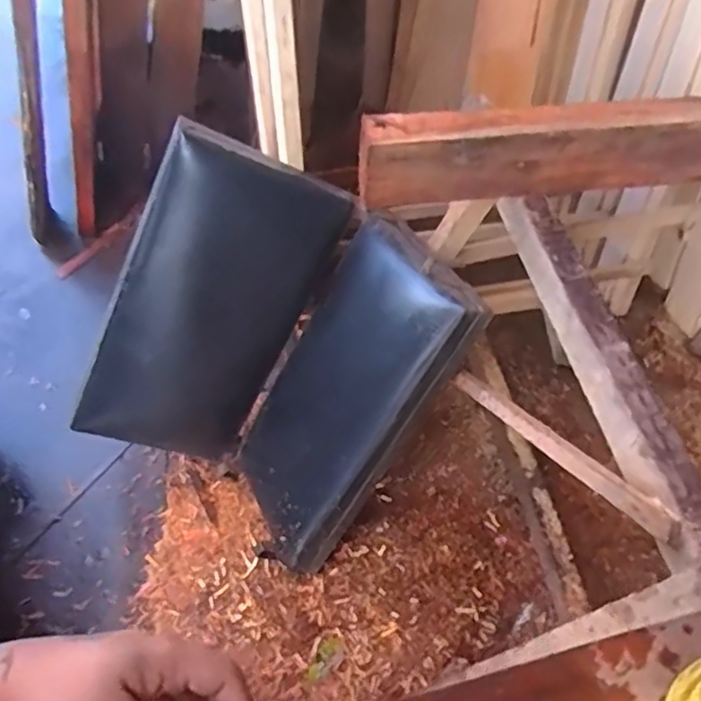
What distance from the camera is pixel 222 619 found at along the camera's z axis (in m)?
1.326

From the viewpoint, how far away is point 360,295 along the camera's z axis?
4.118 feet

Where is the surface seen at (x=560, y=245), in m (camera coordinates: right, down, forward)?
(0.327, -0.164, 0.985)

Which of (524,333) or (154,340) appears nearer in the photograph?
(154,340)

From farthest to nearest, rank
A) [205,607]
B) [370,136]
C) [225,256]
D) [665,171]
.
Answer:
[205,607]
[225,256]
[665,171]
[370,136]

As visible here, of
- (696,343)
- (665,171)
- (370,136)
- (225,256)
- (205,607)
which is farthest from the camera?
(696,343)

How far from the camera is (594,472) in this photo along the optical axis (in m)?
0.869

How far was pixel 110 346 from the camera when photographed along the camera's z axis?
1246mm

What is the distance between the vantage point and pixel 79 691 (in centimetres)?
35.5

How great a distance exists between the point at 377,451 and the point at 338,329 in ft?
0.879

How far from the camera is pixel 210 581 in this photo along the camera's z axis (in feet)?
4.517

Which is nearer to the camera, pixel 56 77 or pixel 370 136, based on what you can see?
pixel 370 136

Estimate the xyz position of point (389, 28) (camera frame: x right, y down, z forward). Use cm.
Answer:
(11.5, -95.4, 187.2)

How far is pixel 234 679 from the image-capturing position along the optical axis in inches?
15.64

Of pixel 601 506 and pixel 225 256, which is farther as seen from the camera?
pixel 601 506

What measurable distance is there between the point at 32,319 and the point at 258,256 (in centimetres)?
80.6

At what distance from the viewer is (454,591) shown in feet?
4.341

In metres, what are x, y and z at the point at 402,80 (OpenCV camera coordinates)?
(0.159, -0.820, 1.920)

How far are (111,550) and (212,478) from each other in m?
0.269

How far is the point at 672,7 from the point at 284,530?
1439 millimetres

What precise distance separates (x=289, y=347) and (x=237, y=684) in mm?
1021

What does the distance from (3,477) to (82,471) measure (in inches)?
7.05

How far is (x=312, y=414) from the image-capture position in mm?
1304
